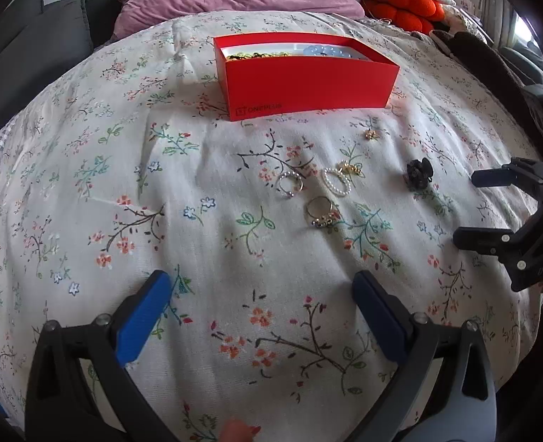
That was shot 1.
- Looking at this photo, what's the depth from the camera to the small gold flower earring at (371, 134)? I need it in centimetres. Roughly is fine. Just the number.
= 17
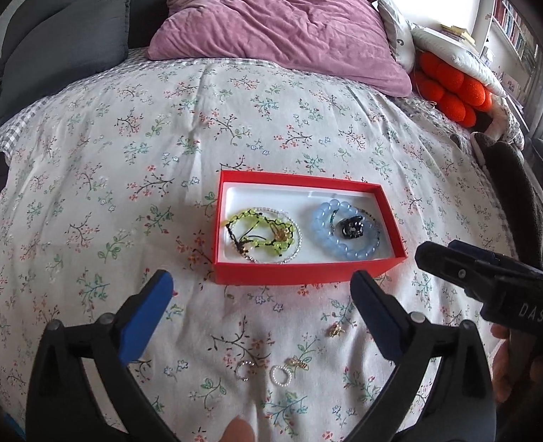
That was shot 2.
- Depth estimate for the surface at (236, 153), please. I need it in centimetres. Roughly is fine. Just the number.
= 28
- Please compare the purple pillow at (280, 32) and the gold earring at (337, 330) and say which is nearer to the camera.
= gold earring
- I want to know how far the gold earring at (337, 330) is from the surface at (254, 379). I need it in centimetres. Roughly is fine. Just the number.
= 9
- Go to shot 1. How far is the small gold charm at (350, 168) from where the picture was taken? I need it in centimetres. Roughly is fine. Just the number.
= 15
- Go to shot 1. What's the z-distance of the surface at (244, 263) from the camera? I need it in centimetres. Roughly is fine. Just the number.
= 11
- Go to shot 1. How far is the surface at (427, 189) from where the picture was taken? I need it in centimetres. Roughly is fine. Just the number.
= 14
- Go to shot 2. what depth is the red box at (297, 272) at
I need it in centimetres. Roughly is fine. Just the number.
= 17
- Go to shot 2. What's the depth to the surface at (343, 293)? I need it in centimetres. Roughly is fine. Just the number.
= 21
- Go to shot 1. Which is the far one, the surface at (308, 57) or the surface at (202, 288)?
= surface at (308, 57)
